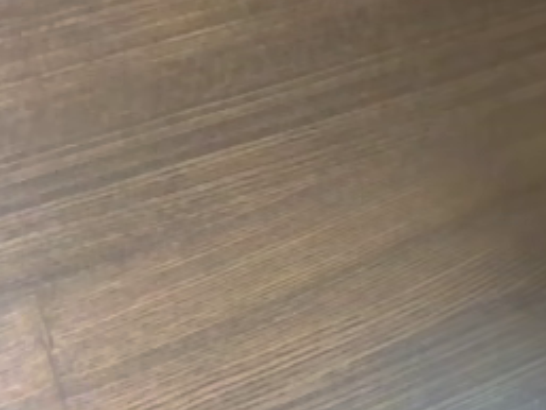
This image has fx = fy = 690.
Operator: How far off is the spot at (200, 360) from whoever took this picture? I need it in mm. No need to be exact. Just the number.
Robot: 372
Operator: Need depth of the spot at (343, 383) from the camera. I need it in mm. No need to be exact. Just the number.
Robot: 383
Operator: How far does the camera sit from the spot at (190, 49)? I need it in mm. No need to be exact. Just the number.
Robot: 401
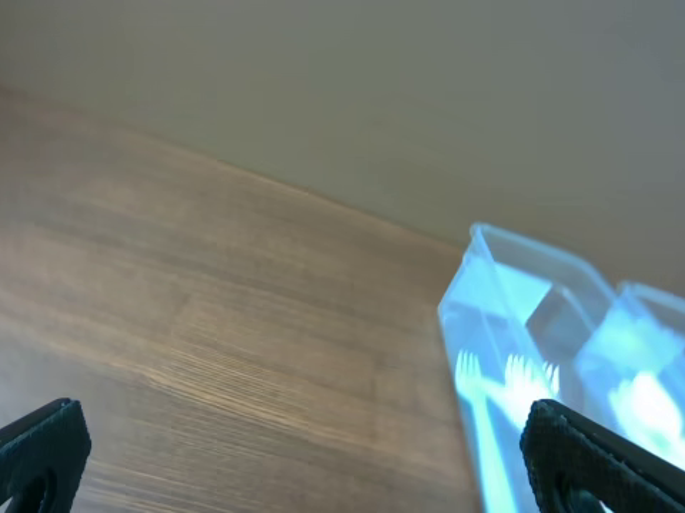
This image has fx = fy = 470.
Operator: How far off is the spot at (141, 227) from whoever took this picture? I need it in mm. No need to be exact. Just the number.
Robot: 425
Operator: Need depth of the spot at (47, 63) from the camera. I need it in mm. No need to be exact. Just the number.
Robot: 559
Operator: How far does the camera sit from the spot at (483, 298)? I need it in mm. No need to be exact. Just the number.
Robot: 398
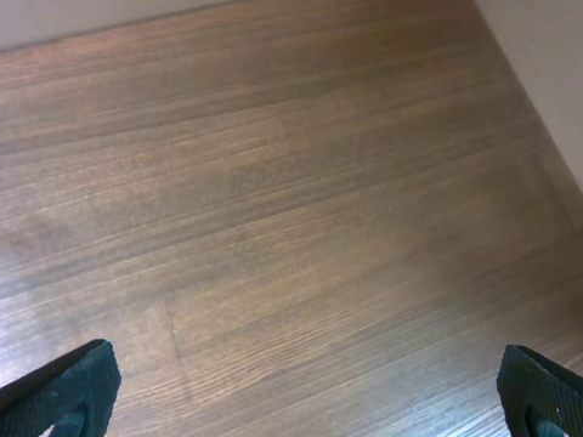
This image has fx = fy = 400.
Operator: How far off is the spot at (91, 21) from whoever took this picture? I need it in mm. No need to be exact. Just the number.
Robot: 409
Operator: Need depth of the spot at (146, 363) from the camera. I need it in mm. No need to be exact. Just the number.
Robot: 346
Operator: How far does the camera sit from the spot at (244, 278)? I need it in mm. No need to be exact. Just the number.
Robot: 377
